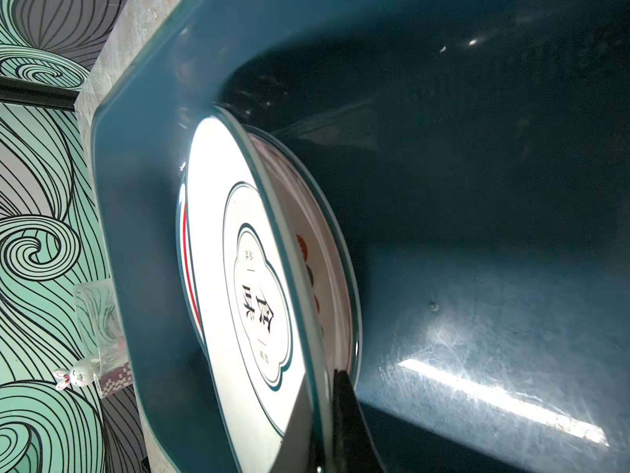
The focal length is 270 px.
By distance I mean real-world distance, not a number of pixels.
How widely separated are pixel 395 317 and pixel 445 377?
3.4 cm

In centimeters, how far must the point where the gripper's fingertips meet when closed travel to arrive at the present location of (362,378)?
8.0

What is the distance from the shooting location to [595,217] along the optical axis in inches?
3.32

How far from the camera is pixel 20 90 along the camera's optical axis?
0.490 m

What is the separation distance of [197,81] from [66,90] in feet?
1.934

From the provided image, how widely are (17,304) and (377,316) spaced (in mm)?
669

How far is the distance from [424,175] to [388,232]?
0.031m

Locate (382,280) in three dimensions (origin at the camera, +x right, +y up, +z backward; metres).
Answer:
(0.037, -0.022, -0.142)

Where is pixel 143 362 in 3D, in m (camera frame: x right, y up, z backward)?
(-0.151, -0.104, -0.242)

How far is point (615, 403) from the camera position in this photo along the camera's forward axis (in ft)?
0.295

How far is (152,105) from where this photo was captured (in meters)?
0.173

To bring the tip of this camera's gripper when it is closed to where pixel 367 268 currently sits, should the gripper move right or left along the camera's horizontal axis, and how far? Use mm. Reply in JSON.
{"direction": "right", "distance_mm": 27}

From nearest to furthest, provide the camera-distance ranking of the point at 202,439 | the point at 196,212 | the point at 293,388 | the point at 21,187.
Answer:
1. the point at 293,388
2. the point at 196,212
3. the point at 202,439
4. the point at 21,187

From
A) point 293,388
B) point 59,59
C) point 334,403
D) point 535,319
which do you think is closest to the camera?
point 334,403

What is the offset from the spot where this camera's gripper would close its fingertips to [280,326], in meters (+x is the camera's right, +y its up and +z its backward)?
(-0.019, 0.007, -0.039)

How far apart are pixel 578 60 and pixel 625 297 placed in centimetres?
7.4

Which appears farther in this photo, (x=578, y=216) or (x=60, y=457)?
(x=60, y=457)

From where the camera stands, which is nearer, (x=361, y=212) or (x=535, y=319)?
(x=535, y=319)

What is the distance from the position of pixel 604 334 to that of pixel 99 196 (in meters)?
0.310

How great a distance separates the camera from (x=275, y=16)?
98 mm

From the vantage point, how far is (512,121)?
94mm

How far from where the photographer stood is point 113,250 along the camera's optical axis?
0.749 ft

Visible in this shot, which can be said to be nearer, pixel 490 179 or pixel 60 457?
pixel 490 179

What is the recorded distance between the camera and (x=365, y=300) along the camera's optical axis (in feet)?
0.498

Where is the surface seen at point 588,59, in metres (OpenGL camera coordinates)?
(0.085, 0.052, -0.079)

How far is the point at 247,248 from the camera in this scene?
6.12 inches

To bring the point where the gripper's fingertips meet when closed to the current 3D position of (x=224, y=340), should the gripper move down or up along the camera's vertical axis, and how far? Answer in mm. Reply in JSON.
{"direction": "down", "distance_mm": 27}
